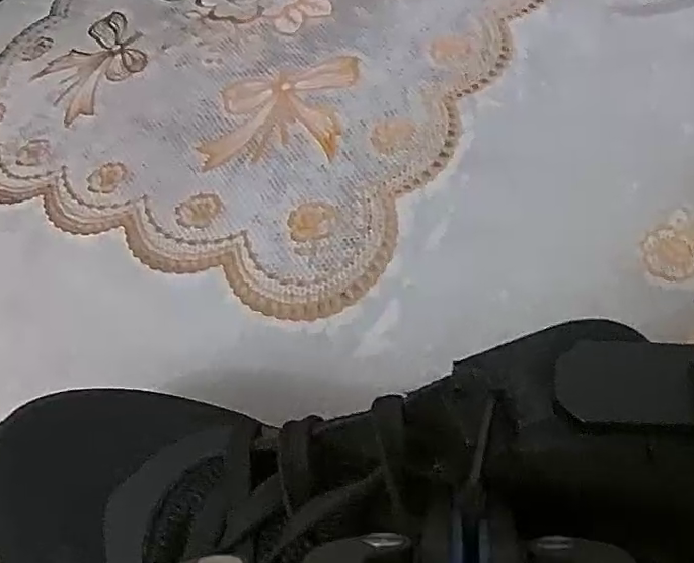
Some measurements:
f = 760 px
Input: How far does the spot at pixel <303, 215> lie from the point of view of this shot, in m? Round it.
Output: Maybe 0.32 metres.
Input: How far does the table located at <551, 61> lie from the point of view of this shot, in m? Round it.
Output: Maybe 0.34 metres.
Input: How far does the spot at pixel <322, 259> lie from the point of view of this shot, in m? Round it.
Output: Maybe 0.30 metres.
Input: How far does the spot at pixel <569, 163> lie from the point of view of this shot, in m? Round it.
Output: Maybe 0.31 metres.
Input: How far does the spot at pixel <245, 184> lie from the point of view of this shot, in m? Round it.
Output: Maybe 0.33 metres.
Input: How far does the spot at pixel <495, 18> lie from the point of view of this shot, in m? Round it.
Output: Maybe 0.36 metres.
